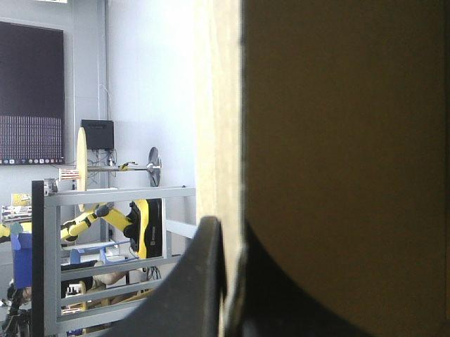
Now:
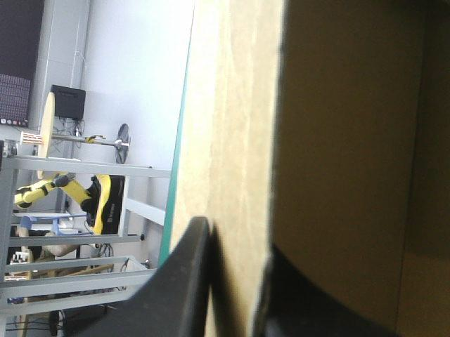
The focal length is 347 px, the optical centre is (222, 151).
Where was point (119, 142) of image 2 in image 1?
[151, 165]
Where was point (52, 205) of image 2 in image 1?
[97, 235]
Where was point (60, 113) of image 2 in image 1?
[92, 146]
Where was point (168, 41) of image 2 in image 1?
[183, 61]
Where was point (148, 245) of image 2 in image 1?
hidden
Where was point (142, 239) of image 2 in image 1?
hidden
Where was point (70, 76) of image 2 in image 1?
[97, 109]
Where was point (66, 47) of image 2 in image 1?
[89, 83]
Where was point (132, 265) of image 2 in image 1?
hidden
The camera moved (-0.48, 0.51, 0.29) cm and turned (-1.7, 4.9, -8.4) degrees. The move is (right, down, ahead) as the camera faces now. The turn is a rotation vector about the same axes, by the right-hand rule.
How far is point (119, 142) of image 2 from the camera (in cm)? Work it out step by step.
Match in image 1: (151, 165)
Lens distortion: small
Without the rotation = (151, 165) rotated by (1.7, -4.9, 8.4) degrees = (119, 142)
Shift in x = 119 − 119 = 0 px, too small to triangulate
Depth ≈ 338.3 cm
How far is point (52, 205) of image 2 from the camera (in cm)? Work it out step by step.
Match in image 1: (97, 235)
Lens distortion: small
Without the rotation = (97, 235) rotated by (1.7, -4.9, 8.4) degrees = (53, 205)
Shift in x = 53 − 52 = 1 px, too small to triangulate
Depth ≈ 429.1 cm
